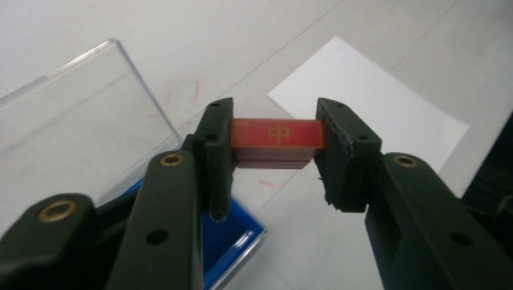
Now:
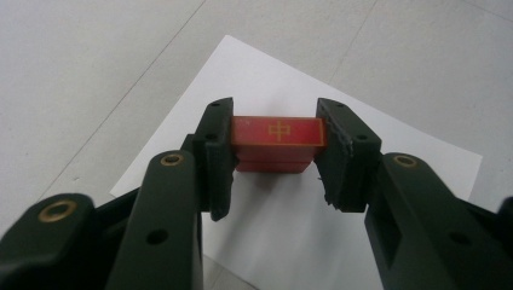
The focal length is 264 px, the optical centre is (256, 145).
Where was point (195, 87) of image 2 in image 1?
[315, 57]
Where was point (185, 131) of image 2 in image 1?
[308, 76]
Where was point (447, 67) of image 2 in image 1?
[457, 80]
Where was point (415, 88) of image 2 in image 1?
[437, 87]
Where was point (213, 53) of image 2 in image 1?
[327, 43]
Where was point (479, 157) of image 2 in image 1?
[467, 128]
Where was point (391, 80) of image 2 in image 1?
[424, 79]
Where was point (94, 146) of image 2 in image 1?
[259, 72]
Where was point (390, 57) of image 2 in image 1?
[425, 68]
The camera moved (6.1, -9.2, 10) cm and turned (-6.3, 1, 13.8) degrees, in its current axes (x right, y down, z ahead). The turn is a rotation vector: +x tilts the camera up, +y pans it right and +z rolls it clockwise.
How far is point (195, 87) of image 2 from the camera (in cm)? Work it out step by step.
Same point in image 1: (315, 57)
Lens distortion: small
Corrected for the turn = (315, 57) rotated by (6.3, -1, -13.8) degrees = (286, 12)
Shift in x = 286 - 195 = 91 px
Pixels from centre = 286 - 256 = 30 px
Depth = (focal length · move right - pixels from centre · move ahead) / shift = (264 · 6.1 - 30 · 10) / 91 = (1610.4 - 300) / 91 = 1310.4 / 91 = 14.4 cm
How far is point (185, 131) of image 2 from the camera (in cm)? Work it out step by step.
Same point in image 1: (308, 76)
Lens distortion: small
Corrected for the turn = (308, 76) rotated by (6.3, -1, -13.8) degrees = (283, 34)
Shift in x = 283 - 185 = 98 px
Pixels from centre = 283 - 256 = 27 px
Depth = (focal length · move right - pixels from centre · move ahead) / shift = (264 · 6.1 - 27 · 10) / 98 = (1610.4 - 270) / 98 = 1340.4 / 98 = 13.7 cm
